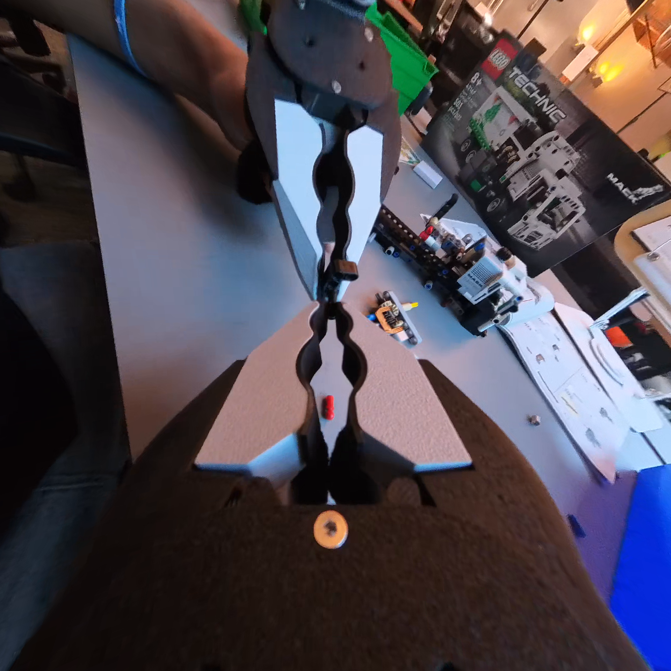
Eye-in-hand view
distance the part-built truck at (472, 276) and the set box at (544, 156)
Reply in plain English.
~0.359 metres
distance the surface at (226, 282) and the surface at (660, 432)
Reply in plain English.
~0.685 metres
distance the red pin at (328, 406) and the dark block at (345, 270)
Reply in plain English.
~0.081 metres
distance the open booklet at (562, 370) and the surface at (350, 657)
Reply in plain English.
~0.448 metres
